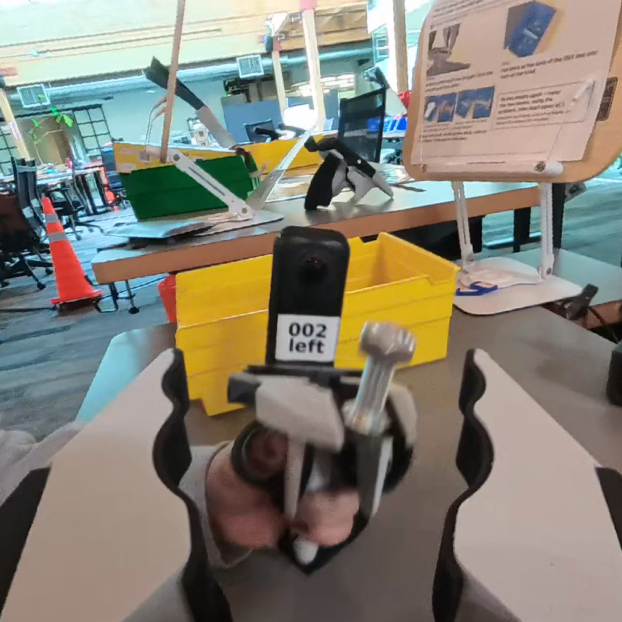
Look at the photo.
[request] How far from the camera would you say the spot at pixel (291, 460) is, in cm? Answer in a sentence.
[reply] Along the camera's viewing axis, the spot at pixel (291, 460) is 18.9 centimeters out.
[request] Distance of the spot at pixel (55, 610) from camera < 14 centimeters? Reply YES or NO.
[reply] YES
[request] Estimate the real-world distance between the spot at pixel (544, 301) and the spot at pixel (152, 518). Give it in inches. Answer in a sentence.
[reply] The segment joining the spot at pixel (544, 301) and the spot at pixel (152, 518) has a length of 25.5 inches.
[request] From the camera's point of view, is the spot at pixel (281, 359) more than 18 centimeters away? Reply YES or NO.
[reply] YES
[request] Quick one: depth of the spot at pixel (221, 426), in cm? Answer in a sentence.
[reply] Along the camera's viewing axis, the spot at pixel (221, 426) is 47.0 centimeters out.
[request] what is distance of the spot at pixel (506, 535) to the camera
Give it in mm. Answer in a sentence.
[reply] The distance between the lens and the spot at pixel (506, 535) is 70 millimeters.
